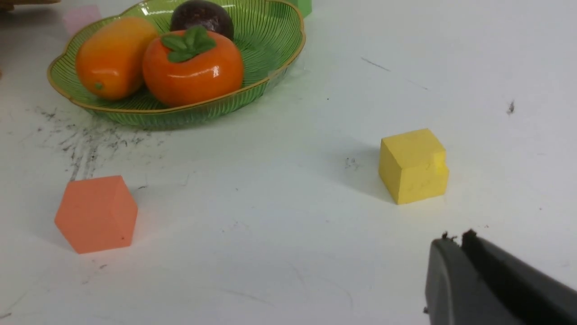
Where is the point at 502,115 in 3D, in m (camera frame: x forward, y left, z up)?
(0.340, -0.170, 0.045)

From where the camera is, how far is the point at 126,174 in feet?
1.07

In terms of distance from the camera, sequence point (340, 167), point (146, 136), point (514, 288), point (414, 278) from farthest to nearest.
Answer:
1. point (146, 136)
2. point (340, 167)
3. point (414, 278)
4. point (514, 288)

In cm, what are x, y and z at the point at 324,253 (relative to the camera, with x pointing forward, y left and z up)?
(25.7, -1.7, -5.3)

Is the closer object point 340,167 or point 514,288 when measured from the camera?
point 514,288

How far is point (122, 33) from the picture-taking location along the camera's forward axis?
1.196 ft

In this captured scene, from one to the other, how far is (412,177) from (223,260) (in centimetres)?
13.2

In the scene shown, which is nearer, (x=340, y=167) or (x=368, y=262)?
(x=368, y=262)

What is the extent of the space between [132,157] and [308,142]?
14.7cm

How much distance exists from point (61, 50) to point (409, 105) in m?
0.42

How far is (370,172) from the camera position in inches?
12.03

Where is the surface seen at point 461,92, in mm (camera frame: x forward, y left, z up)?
(369, -147, 70)

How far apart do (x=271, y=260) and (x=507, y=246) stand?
0.474 feet

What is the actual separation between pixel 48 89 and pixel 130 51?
148 millimetres

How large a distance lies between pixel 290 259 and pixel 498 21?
1.239 feet

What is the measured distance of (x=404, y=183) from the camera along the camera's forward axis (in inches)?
10.50

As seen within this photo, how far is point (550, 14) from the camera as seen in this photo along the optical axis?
18.11 inches

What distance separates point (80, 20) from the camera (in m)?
0.47

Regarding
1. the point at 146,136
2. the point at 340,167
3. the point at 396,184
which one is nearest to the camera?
the point at 396,184

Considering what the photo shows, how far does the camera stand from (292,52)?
0.40 meters

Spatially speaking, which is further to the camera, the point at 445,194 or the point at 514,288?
the point at 445,194

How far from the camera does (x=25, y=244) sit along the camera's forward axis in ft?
0.93

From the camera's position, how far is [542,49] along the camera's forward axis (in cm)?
40.9
